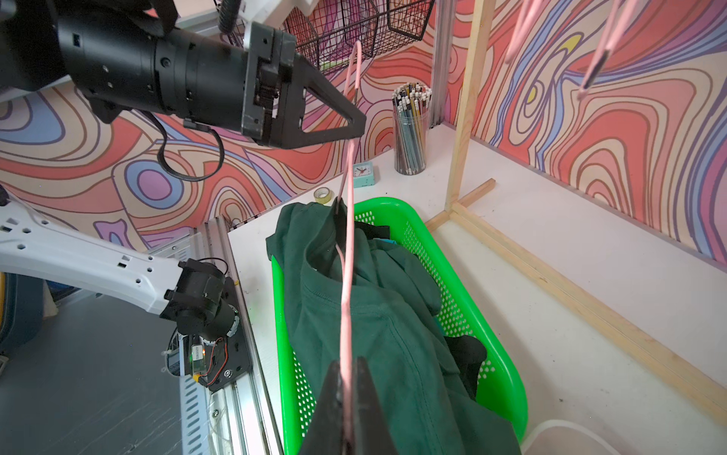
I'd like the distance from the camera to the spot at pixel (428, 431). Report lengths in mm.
203 millimeters
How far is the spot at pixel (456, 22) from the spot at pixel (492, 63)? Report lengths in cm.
15 centimeters
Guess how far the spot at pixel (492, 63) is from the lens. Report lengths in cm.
63 centimeters
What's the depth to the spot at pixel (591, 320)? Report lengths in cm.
37 centimeters
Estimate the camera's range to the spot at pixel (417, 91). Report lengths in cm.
55 centimeters
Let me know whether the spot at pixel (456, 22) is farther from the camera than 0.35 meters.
yes
